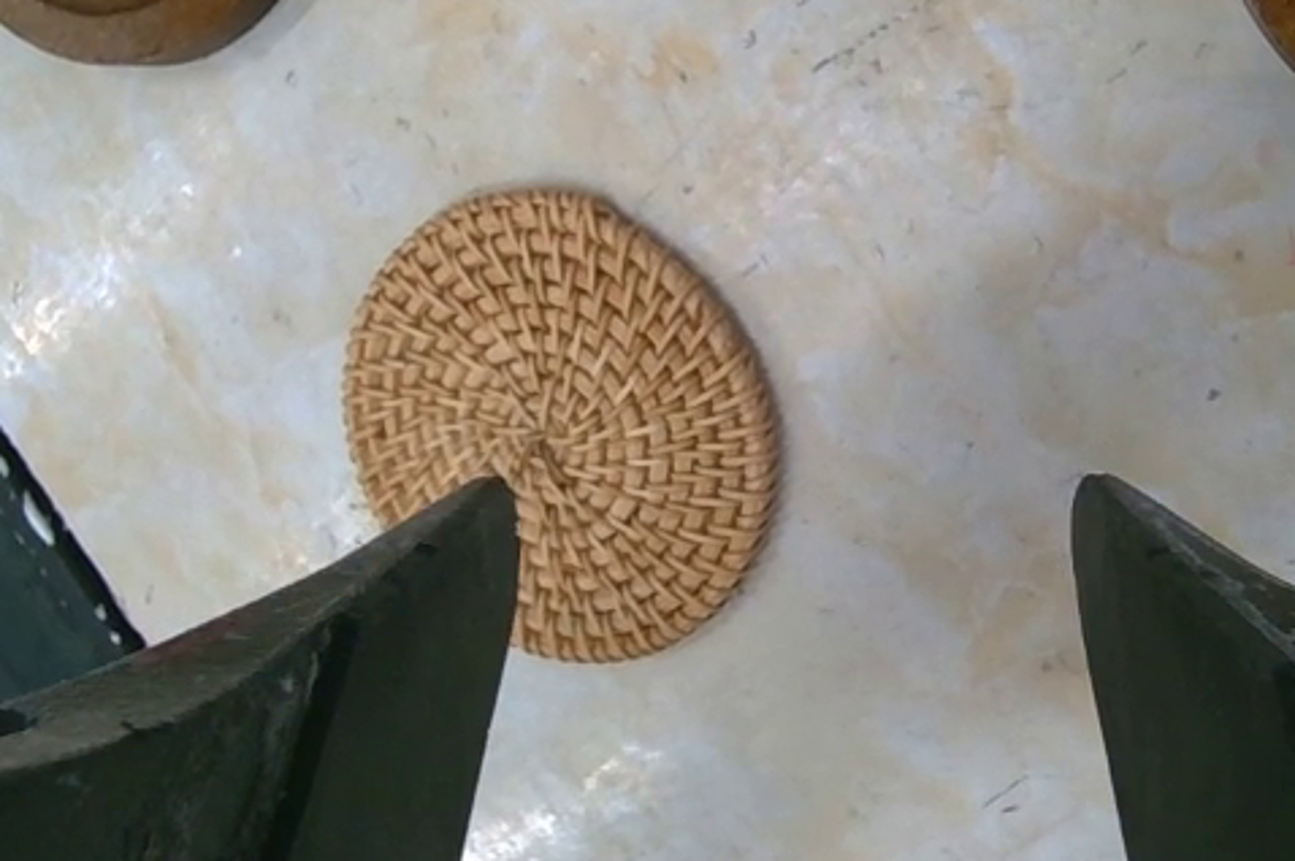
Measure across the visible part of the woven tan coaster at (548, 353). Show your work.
Physical span ≈ 9.9 cm
Edge pixels: (388, 259), (739, 581)
Span in pixels = √((739 − 388)² + (581 − 259)²) = 476 px
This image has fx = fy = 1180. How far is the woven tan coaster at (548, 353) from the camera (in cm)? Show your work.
Depth = focal length × physical span ÷ span in pixels = 1180 × 9.9 ÷ 476 = 24.5 cm
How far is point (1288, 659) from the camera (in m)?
0.088
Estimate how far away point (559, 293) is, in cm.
23.2
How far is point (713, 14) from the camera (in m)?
0.215
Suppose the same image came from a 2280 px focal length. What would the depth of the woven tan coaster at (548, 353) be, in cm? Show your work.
Depth = focal length × physical span ÷ span in pixels = 2280 × 9.9 ÷ 476 = 47.4 cm
